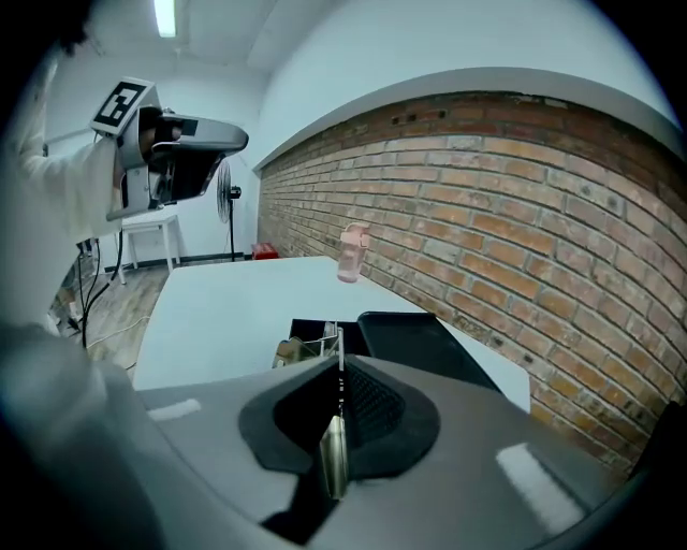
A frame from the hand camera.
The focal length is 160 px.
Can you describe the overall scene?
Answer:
A gripper reaches over a white table next to a brick wall, holding a shiny metallic utensil-like object. On the table are a black tray, a dark container with items in it and a pink bottle. Another gripper device with a black-and-white square marker is raised on the left, and a fan stands in the background.
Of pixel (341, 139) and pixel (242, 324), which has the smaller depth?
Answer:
pixel (242, 324)
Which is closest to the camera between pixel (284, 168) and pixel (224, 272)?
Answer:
pixel (224, 272)
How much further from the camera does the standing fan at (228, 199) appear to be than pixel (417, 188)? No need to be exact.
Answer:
about 128 cm
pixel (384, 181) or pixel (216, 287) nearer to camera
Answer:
pixel (216, 287)
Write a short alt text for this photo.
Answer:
Wide-angle gripper view of a white table with a black tray and a pink bottle beside a brick wall.
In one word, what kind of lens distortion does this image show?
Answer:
Fisheye
